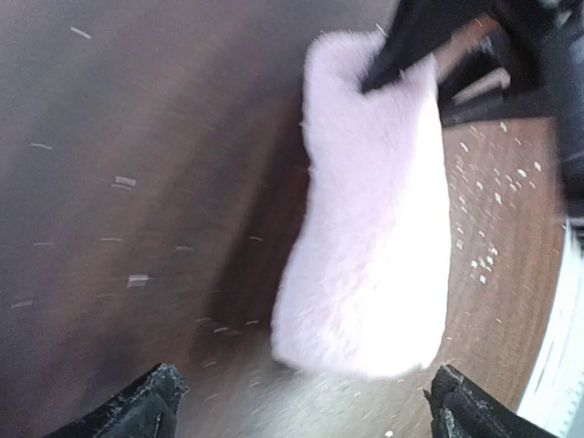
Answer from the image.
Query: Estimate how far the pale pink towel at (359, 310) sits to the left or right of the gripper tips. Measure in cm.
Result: right: 1.9 cm
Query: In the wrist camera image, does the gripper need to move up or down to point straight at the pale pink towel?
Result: up
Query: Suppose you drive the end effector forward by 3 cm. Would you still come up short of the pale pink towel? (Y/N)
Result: N
